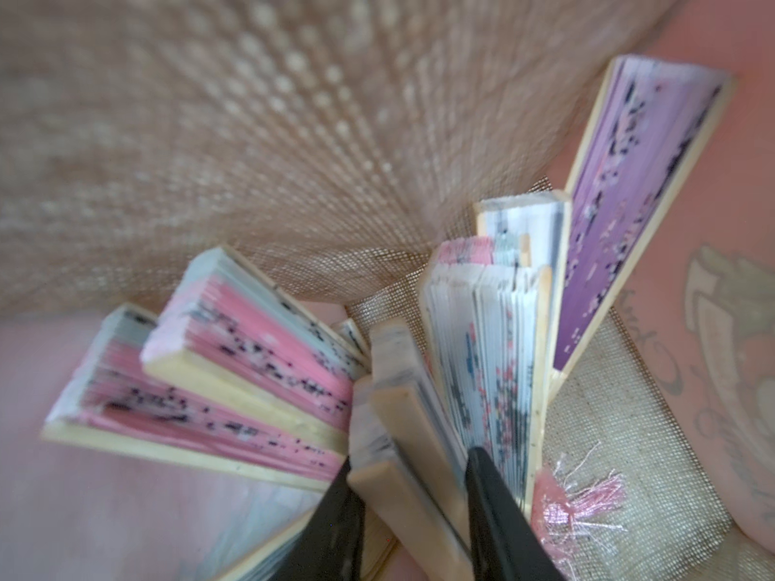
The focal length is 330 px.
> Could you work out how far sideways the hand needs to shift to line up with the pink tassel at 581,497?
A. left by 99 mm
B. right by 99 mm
B
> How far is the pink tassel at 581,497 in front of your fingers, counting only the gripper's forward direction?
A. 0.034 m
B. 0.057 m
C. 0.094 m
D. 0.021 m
B
